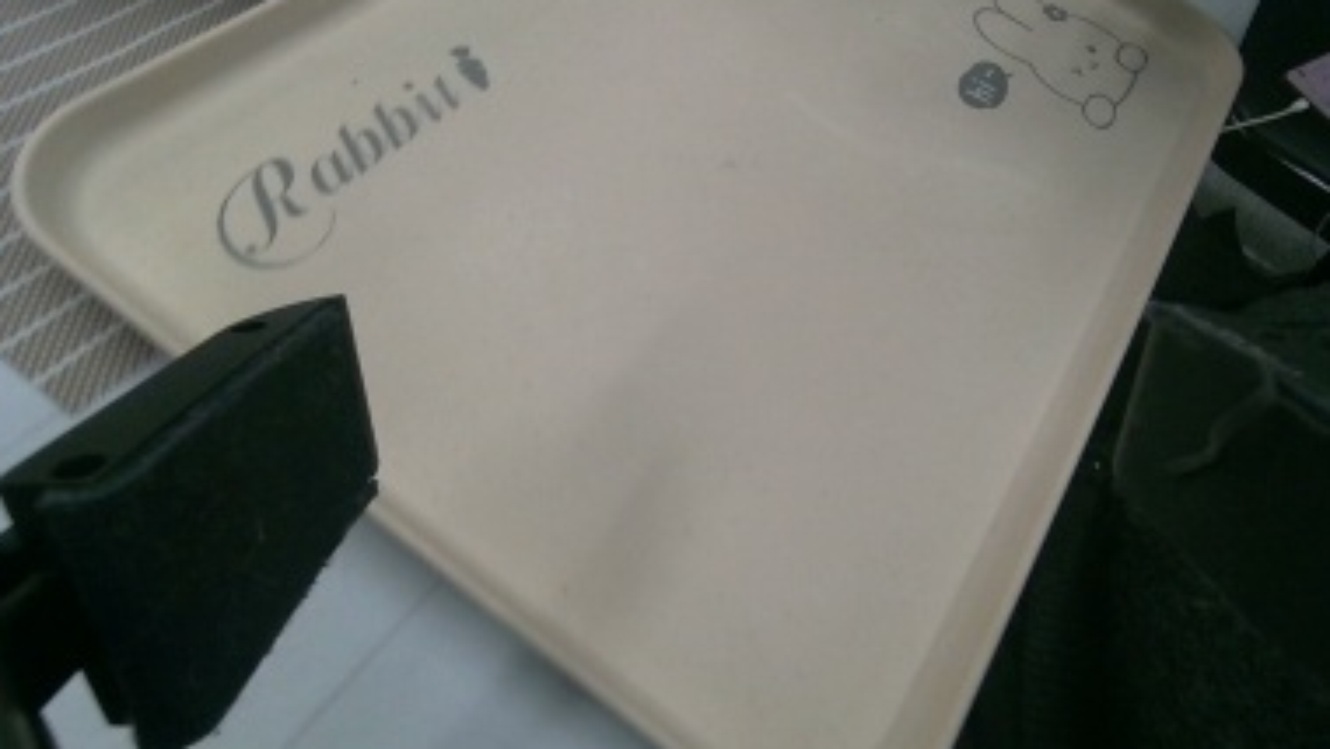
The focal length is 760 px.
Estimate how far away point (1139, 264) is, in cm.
25.9
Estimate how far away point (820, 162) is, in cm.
25.6
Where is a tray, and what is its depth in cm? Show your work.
Pixel: (736, 229)
Edges: (169, 56), (1076, 453)
Size in pixels = sqrt((1076 - 169)^2 + (453 - 56)^2) = 990 px
Real size ≈ 27.7 cm
Depth = focal length * real size / size in pixels = 760 * 27.7 / 990 = 21.3 cm
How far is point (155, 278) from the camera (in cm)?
18.9
